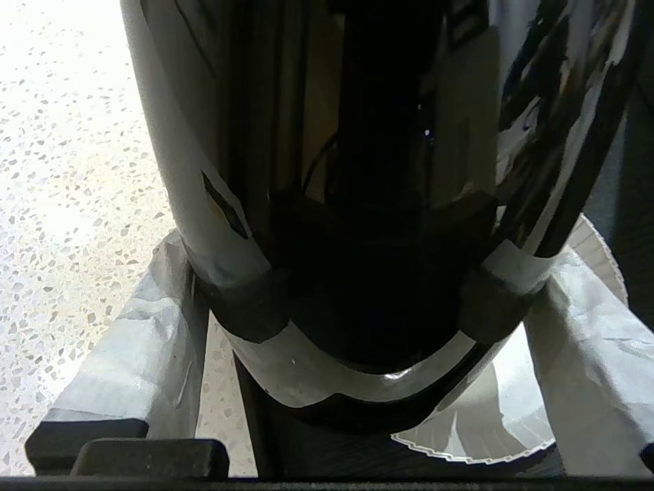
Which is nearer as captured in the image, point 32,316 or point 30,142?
point 32,316

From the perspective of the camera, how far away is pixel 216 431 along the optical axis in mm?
156

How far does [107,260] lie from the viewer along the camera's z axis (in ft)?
0.63

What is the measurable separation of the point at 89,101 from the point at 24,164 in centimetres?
4.8

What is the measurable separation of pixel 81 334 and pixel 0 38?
22.0 cm

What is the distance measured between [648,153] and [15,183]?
291 mm

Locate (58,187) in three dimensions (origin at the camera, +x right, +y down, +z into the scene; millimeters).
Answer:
(-131, -28, 214)

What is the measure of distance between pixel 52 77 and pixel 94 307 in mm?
154

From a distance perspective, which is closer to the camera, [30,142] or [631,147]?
[631,147]

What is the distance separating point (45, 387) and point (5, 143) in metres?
0.14

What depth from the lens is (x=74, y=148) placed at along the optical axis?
0.739 feet

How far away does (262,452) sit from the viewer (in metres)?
0.15

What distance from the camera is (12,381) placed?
170 millimetres

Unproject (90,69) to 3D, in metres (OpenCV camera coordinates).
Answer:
(-0.136, -0.101, 0.253)

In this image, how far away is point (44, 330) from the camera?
7.05 inches

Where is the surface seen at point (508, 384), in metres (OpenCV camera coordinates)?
(0.063, 0.048, 0.154)

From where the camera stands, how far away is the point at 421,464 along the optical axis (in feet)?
0.49

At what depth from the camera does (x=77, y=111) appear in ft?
0.78

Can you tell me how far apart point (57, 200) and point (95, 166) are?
0.079 feet

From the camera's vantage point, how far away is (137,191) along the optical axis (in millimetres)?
208
